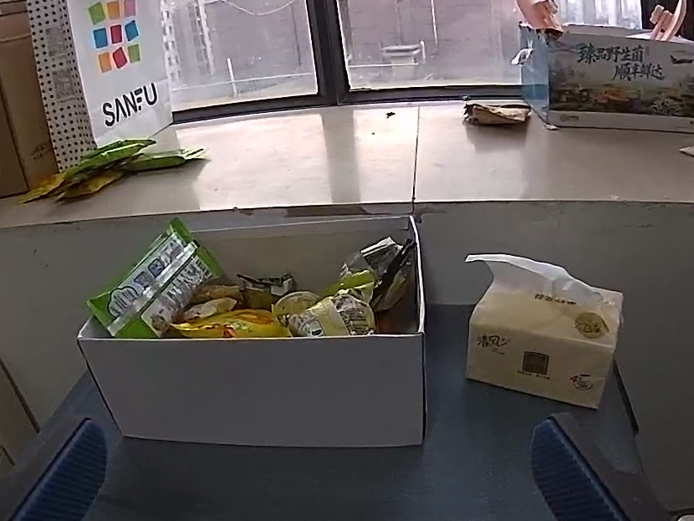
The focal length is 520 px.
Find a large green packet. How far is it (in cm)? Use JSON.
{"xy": [153, 292], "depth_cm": 47.6}
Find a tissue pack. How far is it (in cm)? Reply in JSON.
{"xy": [543, 334], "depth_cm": 40.1}
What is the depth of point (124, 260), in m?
0.655
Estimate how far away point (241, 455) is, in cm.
42.9
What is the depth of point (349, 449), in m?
0.419
